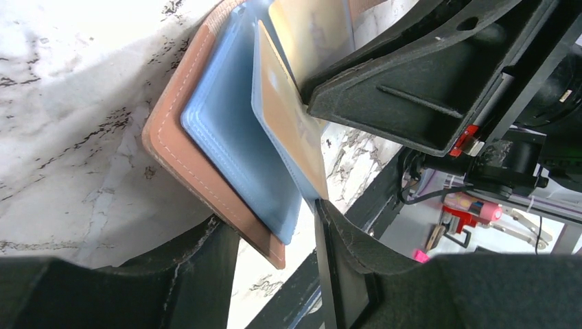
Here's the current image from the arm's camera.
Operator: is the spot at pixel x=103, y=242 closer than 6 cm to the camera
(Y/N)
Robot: N
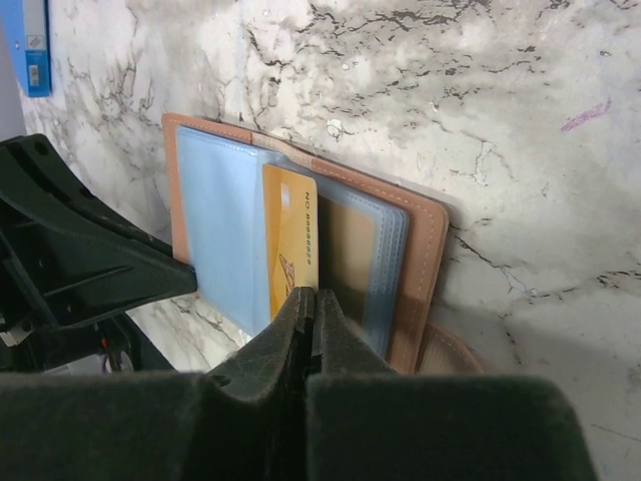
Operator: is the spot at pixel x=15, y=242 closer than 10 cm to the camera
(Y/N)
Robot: N
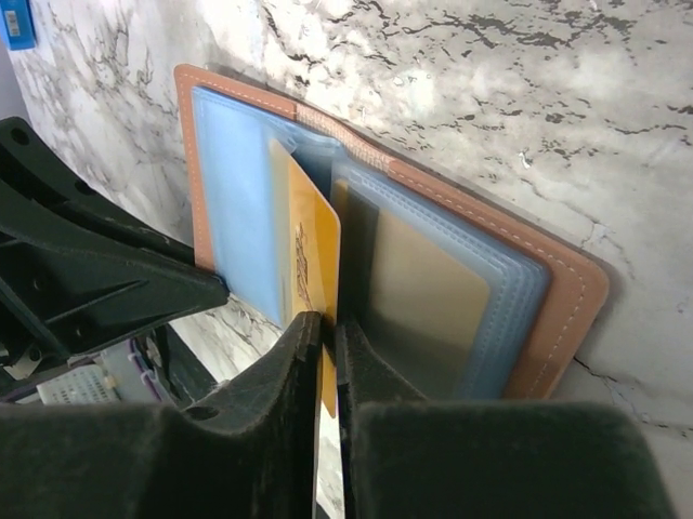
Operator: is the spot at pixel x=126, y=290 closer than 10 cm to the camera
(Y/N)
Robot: N
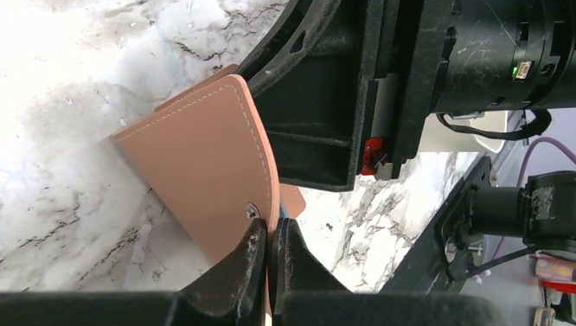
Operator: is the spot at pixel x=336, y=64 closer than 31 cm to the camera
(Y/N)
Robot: Y
